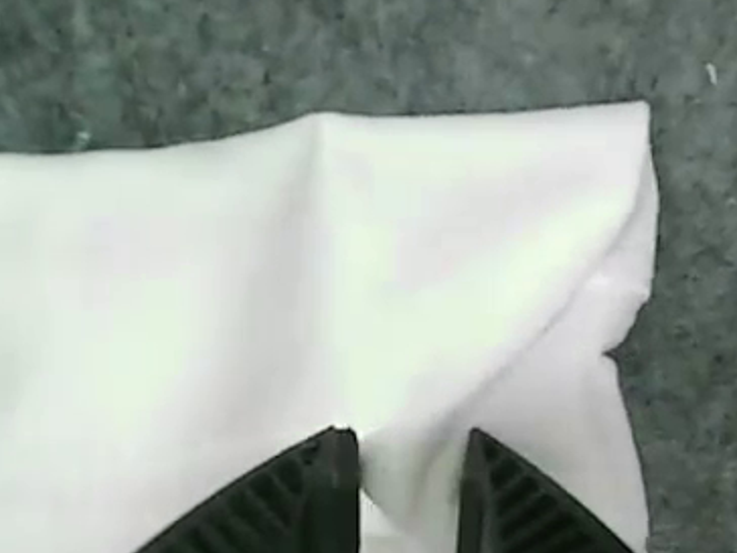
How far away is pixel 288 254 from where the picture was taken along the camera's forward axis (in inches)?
4.96

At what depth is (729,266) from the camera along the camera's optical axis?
141 millimetres

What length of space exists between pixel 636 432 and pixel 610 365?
0.070 ft

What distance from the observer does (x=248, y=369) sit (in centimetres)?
12.9

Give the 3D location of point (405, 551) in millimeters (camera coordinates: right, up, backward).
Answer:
(6, -42, -138)

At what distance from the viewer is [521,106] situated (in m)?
0.133

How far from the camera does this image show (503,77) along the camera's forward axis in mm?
132

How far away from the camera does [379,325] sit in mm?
129

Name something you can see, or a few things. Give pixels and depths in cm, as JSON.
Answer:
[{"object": "white shirt", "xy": [160, 310], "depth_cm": 12.6}]

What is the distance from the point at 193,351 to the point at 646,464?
8.0 cm

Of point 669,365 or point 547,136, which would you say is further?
point 669,365

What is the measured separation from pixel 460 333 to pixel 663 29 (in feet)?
0.170

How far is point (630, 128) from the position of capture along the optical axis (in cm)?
12.7

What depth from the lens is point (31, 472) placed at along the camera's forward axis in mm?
130

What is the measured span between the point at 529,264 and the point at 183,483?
59mm

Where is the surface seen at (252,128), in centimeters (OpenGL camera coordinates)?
(-1.7, 2.1, -13.5)
